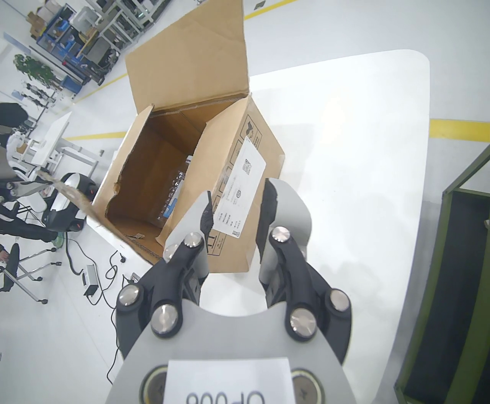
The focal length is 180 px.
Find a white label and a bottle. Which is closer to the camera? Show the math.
White label: at (240, 188), depth ≈ 25.6 cm
Bottle: at (174, 184), depth ≈ 48.0 cm
Depths: 25.6 < 48.0
Closer: white label
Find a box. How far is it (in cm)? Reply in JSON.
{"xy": [196, 107], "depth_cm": 28.0}
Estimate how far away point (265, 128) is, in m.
0.274
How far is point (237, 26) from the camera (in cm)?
19.4
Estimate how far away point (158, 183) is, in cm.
47.6
